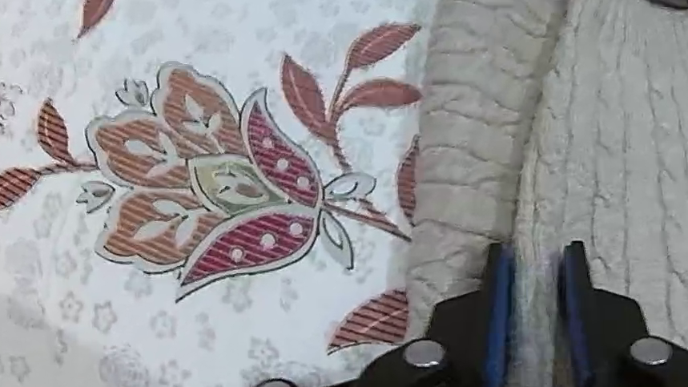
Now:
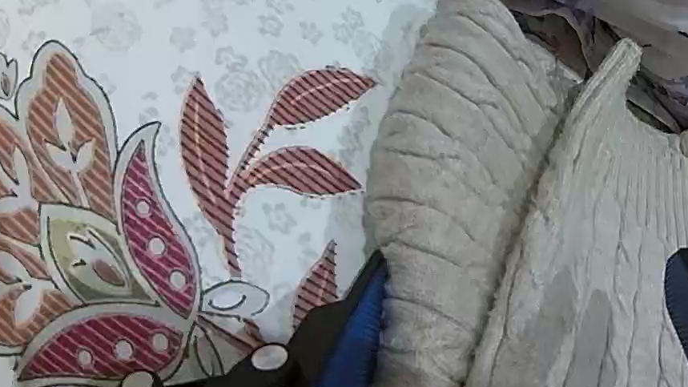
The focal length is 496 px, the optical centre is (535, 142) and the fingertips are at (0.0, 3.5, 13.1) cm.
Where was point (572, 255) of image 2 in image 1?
[596, 96]
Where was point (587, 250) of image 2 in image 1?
[617, 93]
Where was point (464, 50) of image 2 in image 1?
out of view
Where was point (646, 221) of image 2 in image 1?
[673, 69]
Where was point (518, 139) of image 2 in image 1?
[535, 27]
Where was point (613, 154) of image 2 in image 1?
[626, 24]
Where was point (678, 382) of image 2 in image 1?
out of view
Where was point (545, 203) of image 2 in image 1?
[554, 63]
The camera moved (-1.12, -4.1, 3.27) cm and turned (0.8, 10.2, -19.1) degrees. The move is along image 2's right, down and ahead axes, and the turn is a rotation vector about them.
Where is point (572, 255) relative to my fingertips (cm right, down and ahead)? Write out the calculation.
In image 1: (596, 96)
Lens distortion: small
Without the rotation = (596, 96) rotated by (-0.8, -10.2, 19.1) degrees = (519, 111)
Shift in y = 111 - 255 = -144 px
Pixels from centre = 111 - 142 = -31 px
Depth = (focal length * move down - pixels from centre * move ahead) / shift = (496 * (-4.1) - (-31) * 3.27) / (-144) = (-2033.6 - (-101.37)) / (-144) = -1932.23 / (-144) = 13.4 cm
Right of the camera = (x - centre x) * depth / focal length = (572 - 535) * 13.4 / 496 = 1.0 cm
Down from the camera = (y - centre y) * depth / focal length = (255 - 142) * 13.4 / 496 = 3.1 cm
Offset = (right, down, depth) - fingertips = (1.0, 3.1, 13.4) - (0.0, 3.5, 13.1) = (1.0, -0.4, 0.3) cm
Between the fingers? yes
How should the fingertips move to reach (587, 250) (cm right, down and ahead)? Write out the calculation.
In image 1: (617, 93)
Lens distortion: small
Without the rotation = (617, 93) rotated by (-0.8, -10.2, 19.1) degrees = (540, 115)
Shift in y = 115 - 250 = -135 px
Pixels from centre = 115 - 142 = -27 px
Depth = (focal length * move down - pixels from centre * move ahead) / shift = (496 * (-4.1) - (-27) * 3.27) / (-135) = (-2033.6 - (-88.29)) / (-135) = -1945.31 / (-135) = 14.4 cm
Right of the camera = (x - centre x) * depth / focal length = (587 - 535) * 14.4 / 496 = 1.5 cm
Down from the camera = (y - centre y) * depth / focal length = (250 - 142) * 14.4 / 496 = 3.1 cm
Offset = (right, down, depth) - fingertips = (1.5, 3.1, 14.4) - (0.0, 3.5, 13.1) = (1.5, -0.4, 1.3) cm
Between the fingers? maybe
